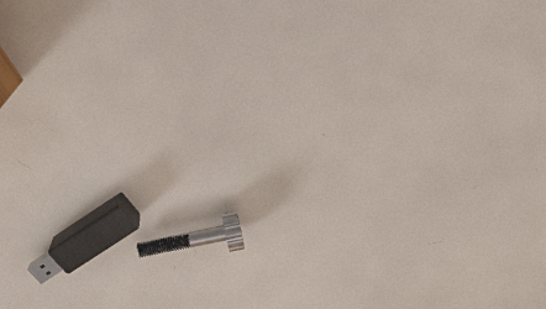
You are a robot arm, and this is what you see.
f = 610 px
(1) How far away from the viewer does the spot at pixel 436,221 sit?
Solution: Maybe 247 mm.
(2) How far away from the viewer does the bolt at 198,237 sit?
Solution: Maybe 225 mm.
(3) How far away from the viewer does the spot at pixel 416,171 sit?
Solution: Maybe 237 mm.
